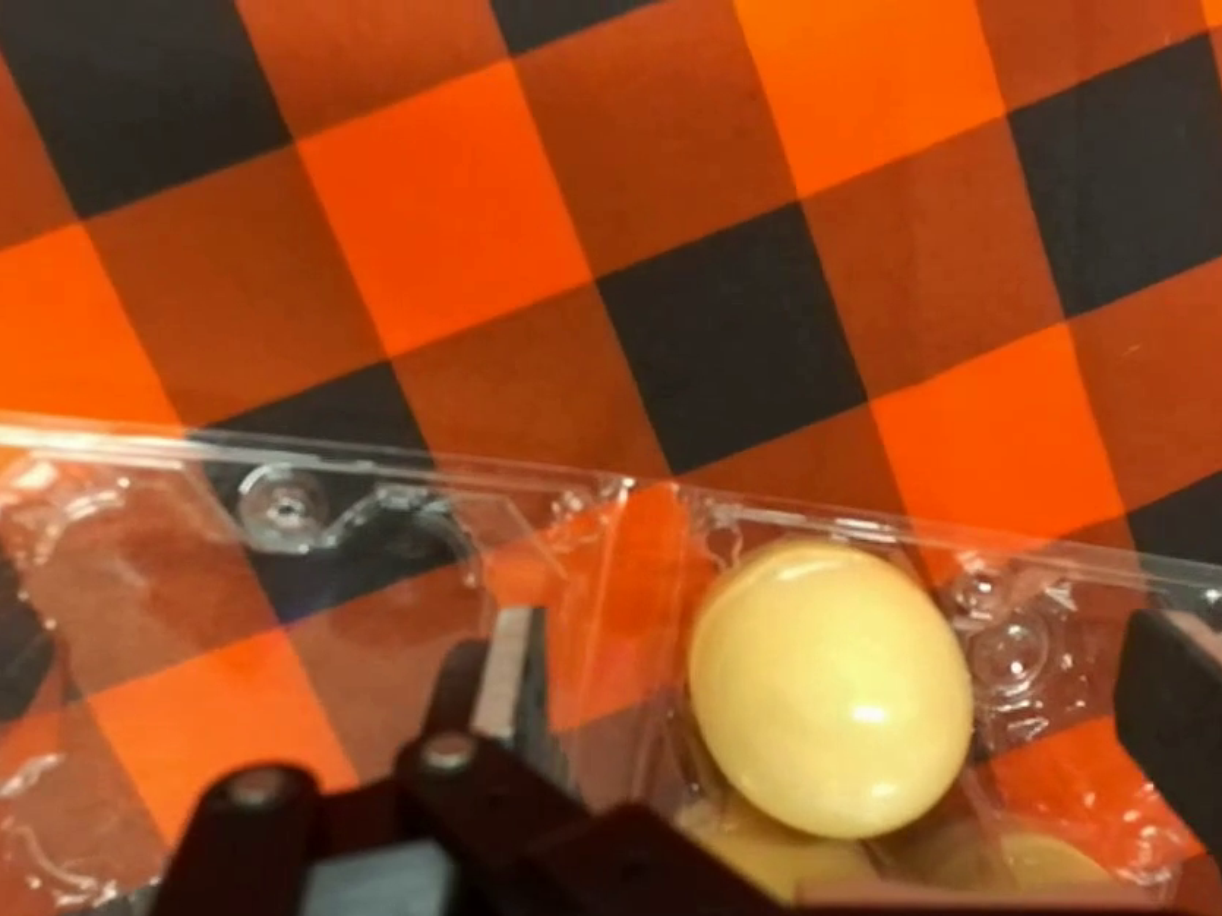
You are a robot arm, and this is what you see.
The real-world width of the egg at (824, 660) is close to 4 centimetres.
